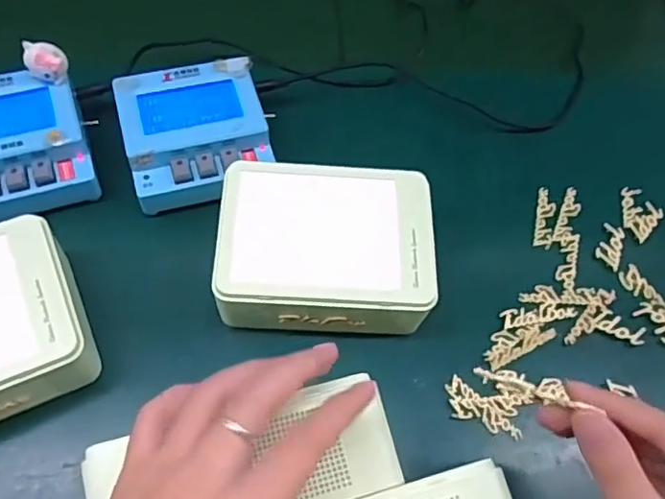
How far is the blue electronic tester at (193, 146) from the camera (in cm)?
43.3
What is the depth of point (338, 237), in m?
0.368
